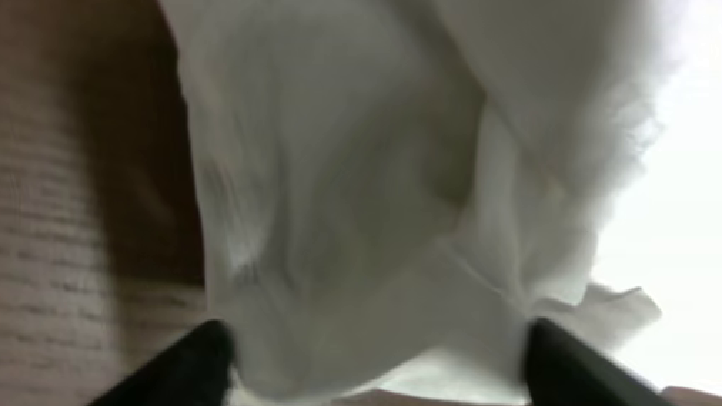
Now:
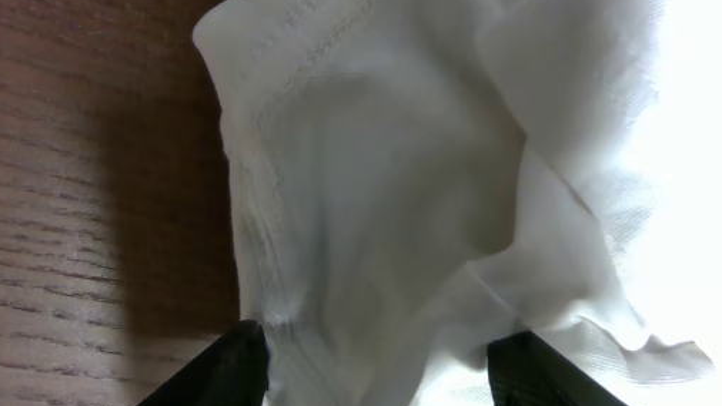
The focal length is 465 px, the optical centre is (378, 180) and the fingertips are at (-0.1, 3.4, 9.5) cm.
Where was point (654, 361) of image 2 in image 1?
[603, 311]
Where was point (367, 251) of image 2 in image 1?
[328, 194]
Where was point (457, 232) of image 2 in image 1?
[415, 181]
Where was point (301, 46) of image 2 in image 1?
out of view
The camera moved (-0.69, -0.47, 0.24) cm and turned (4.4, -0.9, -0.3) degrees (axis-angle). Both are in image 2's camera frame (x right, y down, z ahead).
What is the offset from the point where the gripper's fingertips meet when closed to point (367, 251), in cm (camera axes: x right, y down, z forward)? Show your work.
In image 1: (328, 194)
Lens distortion: small
Corrected for the turn = (328, 194) rotated by (-4.4, 0.9, 0.3) degrees = (335, 230)
Parallax in x = 335 - 367 = -32 px
Pixels from centre = 335 - 378 = -43 px
Depth = (focal length * move right - pixels from centre * move ahead) / parallax = (465 * (-0.69) - (-43) * 0.24) / (-32) = (-320.85 - (-10.32)) / (-32) = -310.53 / (-32) = 9.7 cm
Right of the camera = (x - centre x) * depth / focal length = (367 - 378) * 9.7 / 465 = -0.2 cm
Down from the camera = (y - centre y) * depth / focal length = (251 - 180) * 9.7 / 465 = 1.5 cm
From the fingertips = (right, down, depth) - fingertips = (-0.2, 1.5, 9.7) - (-0.1, 3.4, 9.5) = (-0.1, -1.9, 0.2) cm
Between the fingers? maybe
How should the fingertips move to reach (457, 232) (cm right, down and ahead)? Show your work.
In image 1: (415, 181)
Lens distortion: small
Corrected for the turn = (415, 181) rotated by (-4.4, 0.9, 0.3) degrees = (422, 217)
Parallax in x = 422 - 457 = -35 px
Pixels from centre = 422 - 378 = 44 px
Depth = (focal length * move right - pixels from centre * move ahead) / parallax = (465 * (-0.69) - 44 * 0.24) / (-35) = (-320.85 - 10.56) / (-35) = -331.41 / (-35) = 9.5 cm
Right of the camera = (x - centre x) * depth / focal length = (457 - 378) * 9.5 / 465 = 1.6 cm
Down from the camera = (y - centre y) * depth / focal length = (232 - 180) * 9.5 / 465 = 1.1 cm
From the fingertips = (right, down, depth) - fingertips = (1.6, 1.1, 9.5) - (-0.1, 3.4, 9.5) = (1.7, -2.3, 0.0) cm
Between the fingers? no
